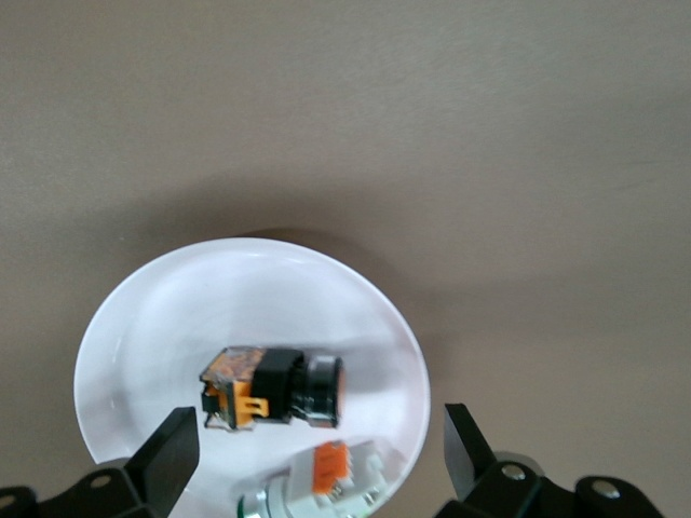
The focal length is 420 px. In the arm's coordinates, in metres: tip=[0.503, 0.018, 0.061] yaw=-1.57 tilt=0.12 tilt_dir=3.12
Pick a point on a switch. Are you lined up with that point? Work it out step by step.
Switch: at (271, 385)
Going straight down, the gripper lands at: (324, 366)
Error right in the picture ≈ -0.025 m
Error up in the picture ≈ -0.007 m
Picture right, in the arm's axes = (cos(yaw), sin(yaw)) = (cos(-1.57), sin(-1.57)) = (0.001, -1.000)
Picture up, in the arm's axes = (-sin(yaw), cos(yaw)) = (1.000, 0.001)
Move = error right * picture right + error up * picture up = -0.025 * (0.001, -1.000) + (-0.007) * (1.000, 0.001) = (-0.007, 0.025) m
Goal = tip + move = (0.503, 0.018) + (-0.007, 0.025) = (0.496, 0.043) m
Distance to move = sqrt((-0.007)^2 + 0.025^2) = 0.026 m
Lined up (within 0.02 m)? 0.026 >= 0.02, so no
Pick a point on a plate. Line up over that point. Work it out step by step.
Plate: at (140, 334)
Going straight down, the gripper lands at: (324, 366)
Error right in the picture ≈ -0.100 m
Error up in the picture ≈ 0.007 m
Picture right, in the arm's axes = (cos(yaw), sin(yaw)) = (cos(-1.57), sin(-1.57)) = (0.001, -1.000)
Picture up, in the arm's axes = (-sin(yaw), cos(yaw)) = (1.000, 0.001)
Move = error right * picture right + error up * picture up = -0.100 * (0.001, -1.000) + 0.007 * (1.000, 0.001) = (0.007, 0.100) m
Goal = tip + move = (0.503, 0.018) + (0.007, 0.100) = (0.510, 0.118) m
Distance to move = sqrt(0.007^2 + 0.100^2) = 0.100 m
Lined up before the move (within 0.02 m)? 0.100 >= 0.02, so no
